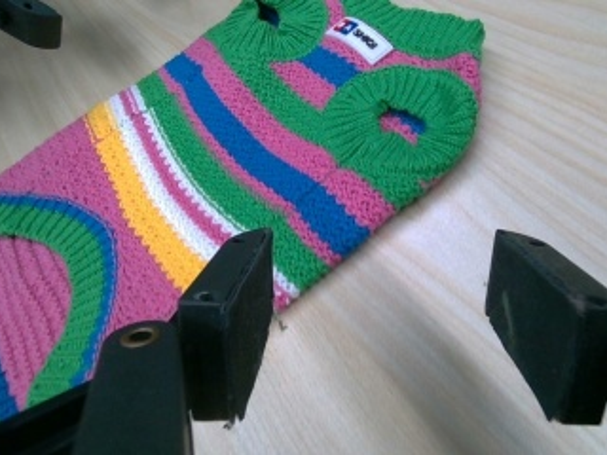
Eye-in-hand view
farther from camera: the spot at pixel (203, 249) than the spot at pixel (275, 76)? Answer yes or no. No.
How far off is the sweater at (224, 143) from whoever took this picture? 7.6 inches.
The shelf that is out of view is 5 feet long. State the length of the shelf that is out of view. The shelf is 5 feet long.
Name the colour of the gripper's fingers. Black
What's the distance from my viewpoint to the spot at pixel (156, 69)? 9.2 inches.
Any idea how far the sweater at (224, 143) is from the spot at pixel (461, 391)? 5.6 inches.
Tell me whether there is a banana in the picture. No, there isn't.
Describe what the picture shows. A colourful striped knitted garment with two ribbed green openings lies on a pale wood-grain surface, with black gripper fingers in front of it.
